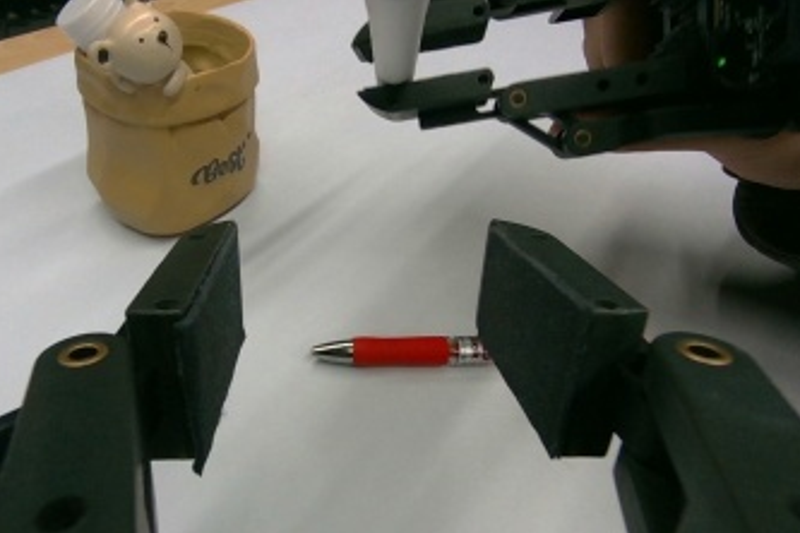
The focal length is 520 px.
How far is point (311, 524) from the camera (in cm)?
16.9
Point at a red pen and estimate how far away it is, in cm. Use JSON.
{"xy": [424, 351], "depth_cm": 20.9}
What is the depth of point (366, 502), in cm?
17.5
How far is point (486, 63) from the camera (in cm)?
41.5
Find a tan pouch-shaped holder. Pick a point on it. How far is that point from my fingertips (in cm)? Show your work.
Where the fingertips would meet: pixel (372, 295), depth ≈ 11.2 cm
Tan pouch-shaped holder: pixel (171, 147), depth ≈ 22.1 cm
Forward = object depth - fingertip depth = 22.1 - 11.2 = 10.9 cm
Right of the fingertips ≈ -7.5 cm
Down from the fingertips ≈ -6.1 cm
Straight-line distance = √(forward² + right² + down²) = √(10.9² + (-7.5)² + (-6.1)²) = 14.6 cm
